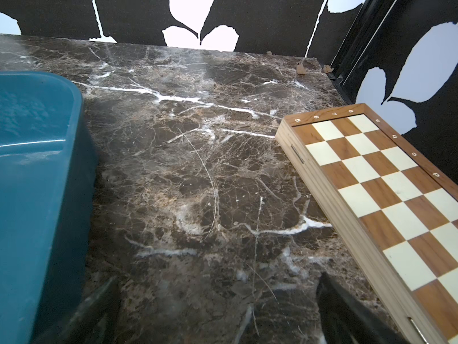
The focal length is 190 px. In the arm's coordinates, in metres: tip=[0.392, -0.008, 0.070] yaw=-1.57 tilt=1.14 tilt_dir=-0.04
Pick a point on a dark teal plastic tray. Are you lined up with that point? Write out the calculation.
Dark teal plastic tray: pixel (20, 160)
Where the gripper would land if lowered vertically: (209, 304)
Error right in the image ≈ -0.183 m
Error up in the image ≈ 0.103 m
Image right, in the arm's axes = (cos(yaw), sin(yaw)) = (cos(-1.57), sin(-1.57)) = (0.001, -1.000)
Image up, in the arm's axes = (-sin(yaw), cos(yaw)) = (1.000, 0.001)
Move = error right × image right + error up × image up = -0.183 × (0.001, -1.000) + 0.103 × (1.000, 0.001) = (0.103, 0.183) m
Goal = tip + move = (0.392, -0.008) + (0.103, 0.183) = (0.495, 0.175) m
Distance to move = √(0.103² + 0.183²) = 0.210 m
Lined up (within 0.02 m)? 0.210 ≥ 0.02, so no
